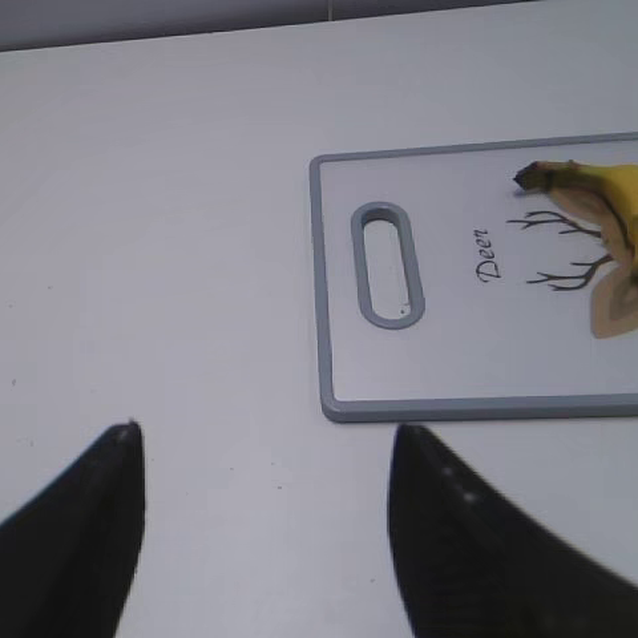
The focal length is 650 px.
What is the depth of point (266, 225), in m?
0.476
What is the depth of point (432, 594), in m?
0.096
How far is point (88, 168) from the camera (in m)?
0.544
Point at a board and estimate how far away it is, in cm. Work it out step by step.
Location: (481, 332)
Edges: (315, 282), (621, 274)
Apparent span = √((621 − 315)² + (282 − 274)²) = 306 px
Real span ≈ 18.8 cm
Distance from the camera = focal length × real span ÷ apparent span = 650 × 18.8 ÷ 306 = 39.9 cm
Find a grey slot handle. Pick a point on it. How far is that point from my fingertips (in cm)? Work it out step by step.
Where the fingertips would meet: pixel (266, 474), depth ≈ 12.0 cm
Grey slot handle: pixel (378, 212), depth ≈ 46.6 cm
Ahead = object depth − fingertip depth = 46.6 − 12.0 = 34.6 cm
Right of the fingertips ≈ 8.6 cm
Down from the fingertips ≈ -9.4 cm
Distance = √(ahead² + right² + down²) = √(34.6² + 8.6² + (-9.4)²) = 36.9 cm
